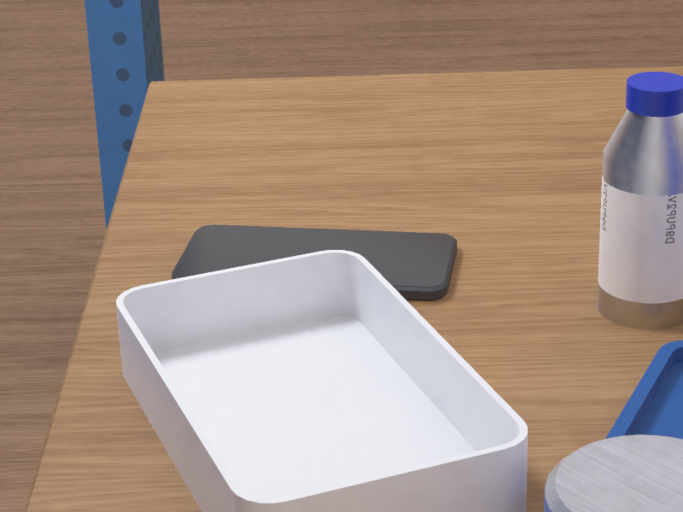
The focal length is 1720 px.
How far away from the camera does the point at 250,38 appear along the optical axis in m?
3.399

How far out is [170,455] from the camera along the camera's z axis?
2.542 ft

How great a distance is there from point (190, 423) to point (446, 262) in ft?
0.821

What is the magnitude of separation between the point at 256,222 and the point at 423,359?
23.2cm

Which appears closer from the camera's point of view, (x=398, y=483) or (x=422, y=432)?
(x=398, y=483)

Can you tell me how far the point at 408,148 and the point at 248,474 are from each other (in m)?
0.400

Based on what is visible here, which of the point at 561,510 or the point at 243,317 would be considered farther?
the point at 243,317

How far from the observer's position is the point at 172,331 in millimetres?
861

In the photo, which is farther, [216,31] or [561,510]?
[216,31]

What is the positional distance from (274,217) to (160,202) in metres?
0.075

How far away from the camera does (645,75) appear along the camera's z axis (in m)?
0.852

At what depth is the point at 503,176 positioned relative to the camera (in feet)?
3.488

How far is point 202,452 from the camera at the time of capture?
71.3 cm

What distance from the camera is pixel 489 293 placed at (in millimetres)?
917

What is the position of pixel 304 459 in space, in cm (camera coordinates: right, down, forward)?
(-1.7, 9.1, 76.5)

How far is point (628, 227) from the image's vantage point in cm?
85.4

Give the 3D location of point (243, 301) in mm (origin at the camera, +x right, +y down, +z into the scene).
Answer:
(-49, 23, 869)
